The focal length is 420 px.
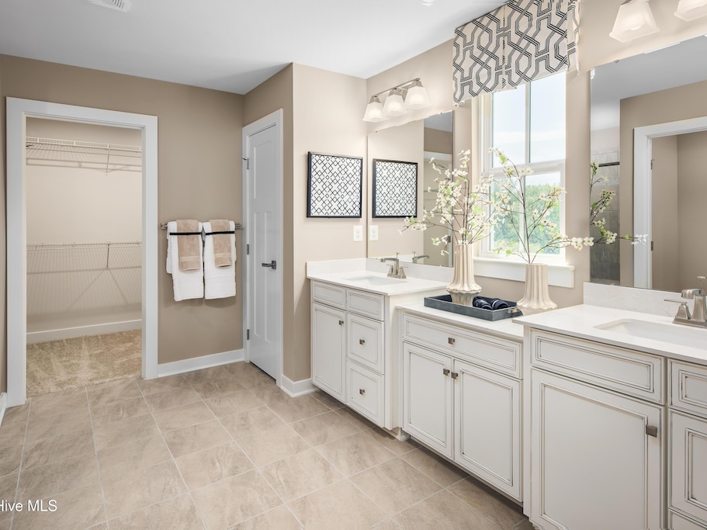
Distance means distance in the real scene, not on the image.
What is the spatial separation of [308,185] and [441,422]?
1839mm

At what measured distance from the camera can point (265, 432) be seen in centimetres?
259

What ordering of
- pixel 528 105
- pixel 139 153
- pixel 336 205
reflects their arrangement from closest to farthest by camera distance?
pixel 528 105
pixel 336 205
pixel 139 153

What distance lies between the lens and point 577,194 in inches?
82.2

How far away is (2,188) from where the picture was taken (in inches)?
109

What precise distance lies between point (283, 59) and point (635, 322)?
8.65ft

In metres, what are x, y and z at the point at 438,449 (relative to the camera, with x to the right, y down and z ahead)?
(0.43, 0.94, 2.17)

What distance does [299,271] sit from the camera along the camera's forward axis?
3128 millimetres

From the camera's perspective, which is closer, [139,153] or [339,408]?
[339,408]

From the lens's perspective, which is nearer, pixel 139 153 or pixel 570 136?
pixel 570 136

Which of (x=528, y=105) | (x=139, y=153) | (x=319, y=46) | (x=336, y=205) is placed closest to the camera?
(x=528, y=105)

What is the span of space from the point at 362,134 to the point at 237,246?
1.52 metres

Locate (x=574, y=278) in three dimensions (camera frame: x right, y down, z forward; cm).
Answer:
(108, 6, 211)

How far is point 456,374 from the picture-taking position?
6.72 feet

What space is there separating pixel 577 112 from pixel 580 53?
0.92ft

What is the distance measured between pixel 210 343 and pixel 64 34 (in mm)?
2486

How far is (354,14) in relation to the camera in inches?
92.6

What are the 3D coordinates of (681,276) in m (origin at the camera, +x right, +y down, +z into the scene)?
(1.33, 0.05, 1.77)

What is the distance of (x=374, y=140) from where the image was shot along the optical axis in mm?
3311

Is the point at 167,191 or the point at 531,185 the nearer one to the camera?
the point at 531,185

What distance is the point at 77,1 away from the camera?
7.16 feet

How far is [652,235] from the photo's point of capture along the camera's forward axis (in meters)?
1.84

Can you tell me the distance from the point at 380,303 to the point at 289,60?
1860 mm
